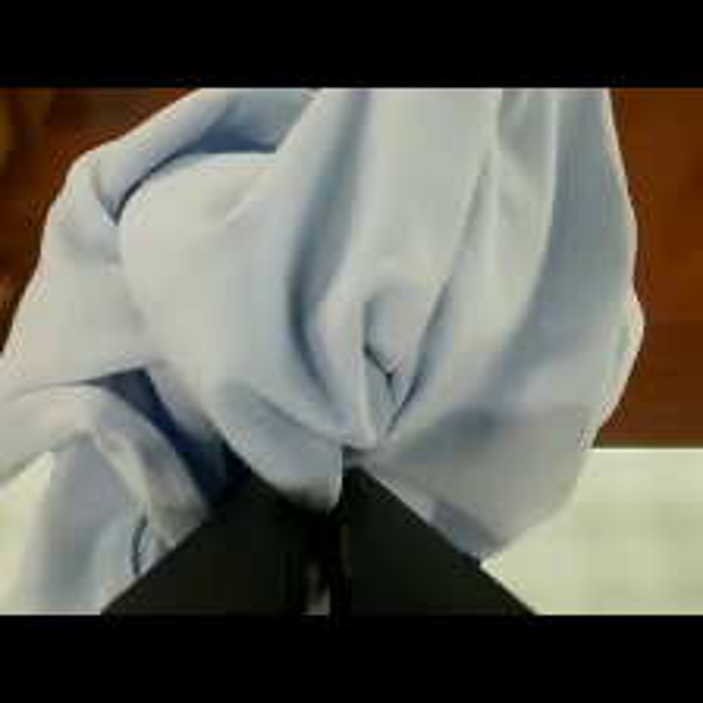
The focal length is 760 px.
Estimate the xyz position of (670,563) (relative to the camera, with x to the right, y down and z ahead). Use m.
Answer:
(0.298, 0.174, 0.657)

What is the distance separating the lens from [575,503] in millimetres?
682

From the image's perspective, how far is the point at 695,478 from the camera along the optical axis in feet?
2.290

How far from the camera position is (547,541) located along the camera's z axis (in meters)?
0.662

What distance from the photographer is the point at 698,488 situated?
69.3cm

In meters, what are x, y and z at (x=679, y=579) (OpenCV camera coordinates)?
(0.303, 0.186, 0.650)

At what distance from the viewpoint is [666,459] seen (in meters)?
0.707

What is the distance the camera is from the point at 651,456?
2.325 feet

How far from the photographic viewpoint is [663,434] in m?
0.723

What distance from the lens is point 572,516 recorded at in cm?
67.5

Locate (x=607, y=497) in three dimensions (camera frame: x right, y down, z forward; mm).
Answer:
(254, 122, 686)

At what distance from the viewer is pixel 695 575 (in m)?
0.652
